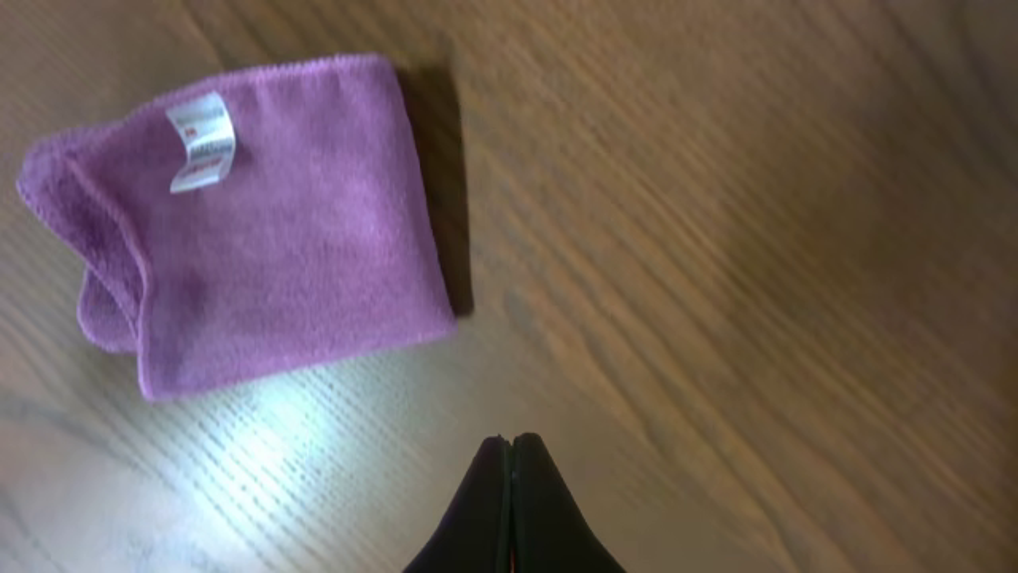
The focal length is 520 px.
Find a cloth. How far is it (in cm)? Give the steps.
Pixel: (263, 272)
Edge pixels: (85, 262), (422, 185)
Span in the image = √((422 − 85)² + (262 − 185)²) = 346 px
True span ≈ 13.9 cm
Distance from the camera = focal length × true span / span in the image = 520 × 13.9 / 346 = 20.9 cm
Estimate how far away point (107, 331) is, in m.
0.223
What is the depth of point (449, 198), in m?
0.241
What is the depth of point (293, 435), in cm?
25.6
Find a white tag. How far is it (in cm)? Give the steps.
Pixel: (199, 118)
Edge pixels: (198, 100), (204, 186)
Span in the image = √((204 − 198)² + (186 − 100)²) = 86 px
True span ≈ 3.2 cm
Distance from the camera = focal length × true span / span in the image = 520 × 3.2 / 86 = 19.3 cm
